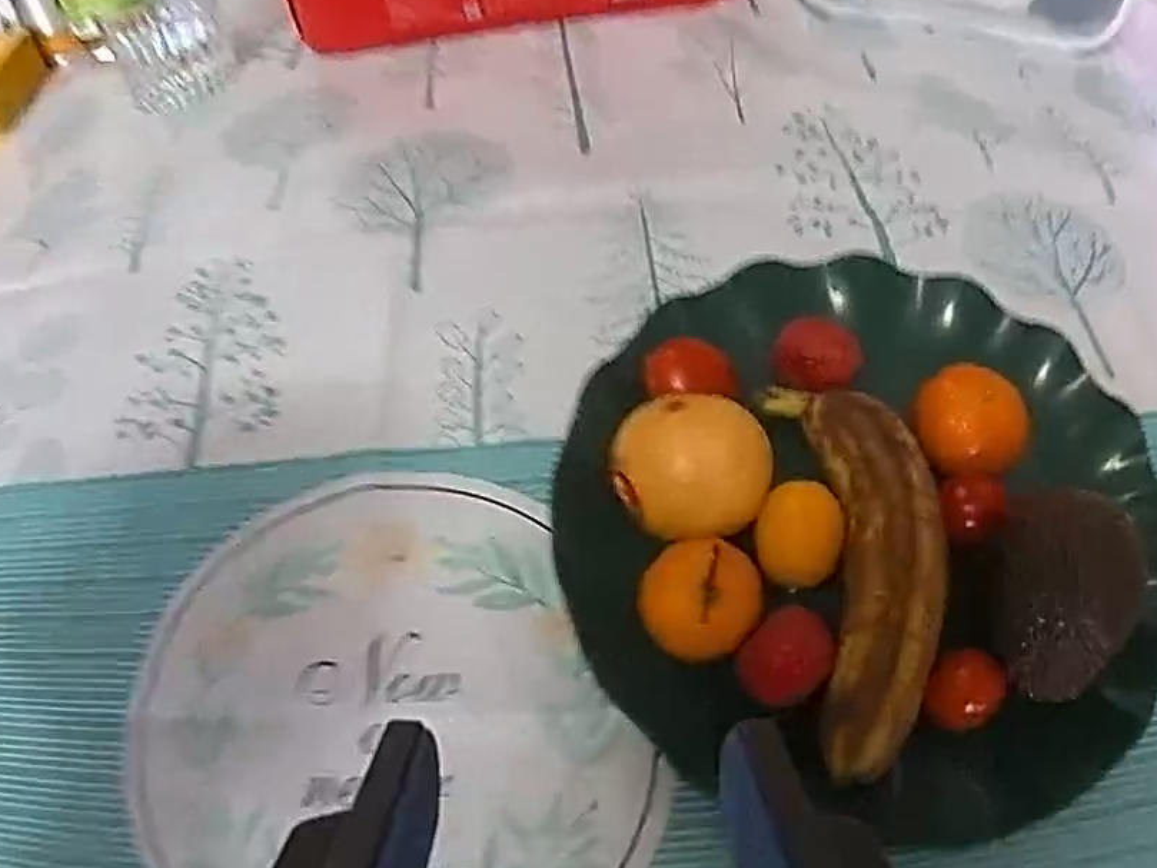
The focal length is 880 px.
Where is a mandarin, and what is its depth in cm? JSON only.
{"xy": [701, 599], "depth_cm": 26.9}
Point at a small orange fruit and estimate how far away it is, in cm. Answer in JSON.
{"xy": [801, 535], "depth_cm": 28.5}
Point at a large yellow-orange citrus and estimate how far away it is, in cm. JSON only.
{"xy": [694, 466], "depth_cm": 28.2}
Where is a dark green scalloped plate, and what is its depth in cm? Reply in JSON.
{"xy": [1077, 764], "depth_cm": 24.8}
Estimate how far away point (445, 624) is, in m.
0.31
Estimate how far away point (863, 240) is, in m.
0.40
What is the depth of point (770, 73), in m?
0.47
